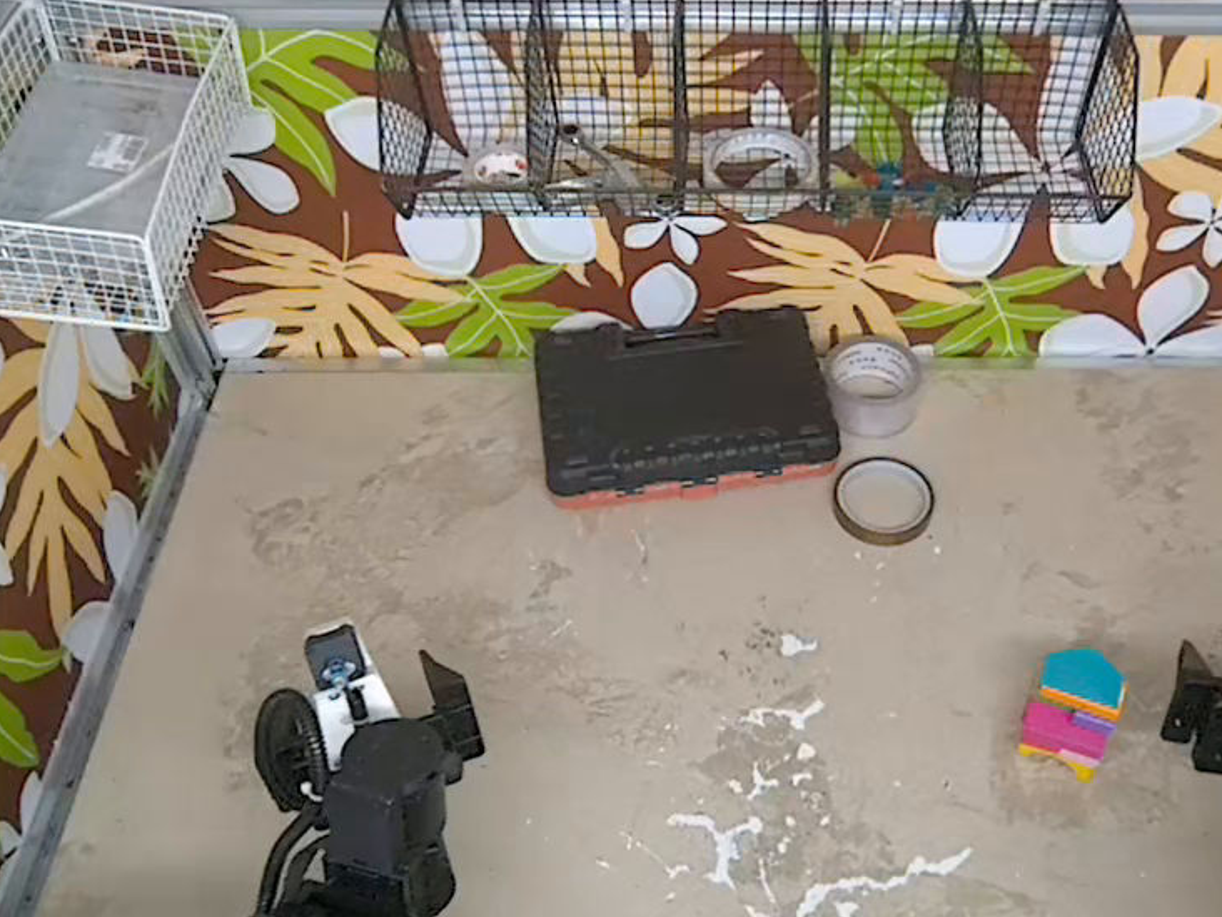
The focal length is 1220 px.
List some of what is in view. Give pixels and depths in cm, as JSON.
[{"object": "magenta wood block", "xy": [1042, 727], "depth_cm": 91.7}, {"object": "white tape roll in basket", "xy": [750, 154], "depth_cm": 100.7}, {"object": "black tool case", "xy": [630, 415], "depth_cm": 113.4}, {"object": "black wire basket", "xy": [600, 81], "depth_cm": 100.7}, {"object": "brown tape roll", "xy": [873, 501], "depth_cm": 111.7}]
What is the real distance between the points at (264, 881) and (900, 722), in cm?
49.5
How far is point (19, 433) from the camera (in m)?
0.960
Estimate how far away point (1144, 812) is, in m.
0.935
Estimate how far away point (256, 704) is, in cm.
99.1
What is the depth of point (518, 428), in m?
1.168
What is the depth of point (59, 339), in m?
1.015
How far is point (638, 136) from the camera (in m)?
1.011
